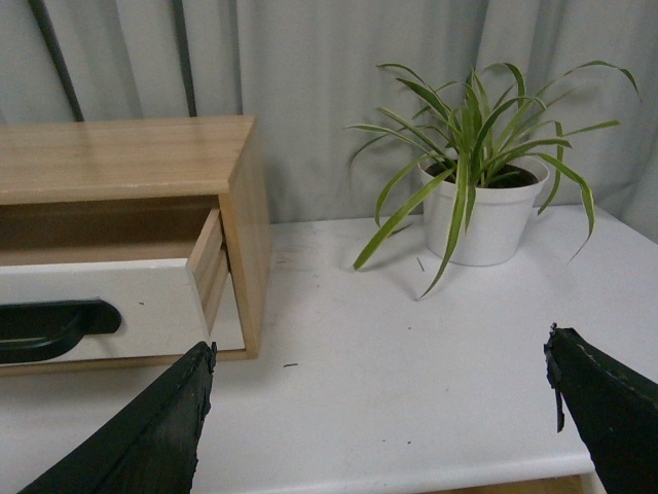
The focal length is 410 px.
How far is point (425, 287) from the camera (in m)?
0.56
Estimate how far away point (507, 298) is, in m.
0.54
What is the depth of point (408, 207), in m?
0.54
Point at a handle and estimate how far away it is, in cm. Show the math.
Position in the image: (39, 331)
Edge pixels: (57, 302), (61, 354)
Apparent span = √((61 − 57)² + (354 − 302)²) = 52 px
Physical span ≈ 3.4 cm
Distance = focal length × physical span ÷ apparent span = 410 × 3.4 ÷ 52 = 26.8 cm
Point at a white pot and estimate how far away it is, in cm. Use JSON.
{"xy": [501, 210], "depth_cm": 54.8}
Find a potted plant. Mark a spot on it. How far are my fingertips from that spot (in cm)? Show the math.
Where the fingertips would meet: at (361, 343), depth ≈ 10.0 cm
Potted plant: at (478, 149), depth ≈ 55.9 cm
Ahead = object depth − fingertip depth = 55.9 − 10.0 = 45.9 cm
Right of the fingertips ≈ 19.6 cm
Down from the fingertips ≈ -16.2 cm
Straight-line distance = √(ahead² + right² + down²) = √(45.9² + 19.6² + (-16.2)²) = 52.5 cm
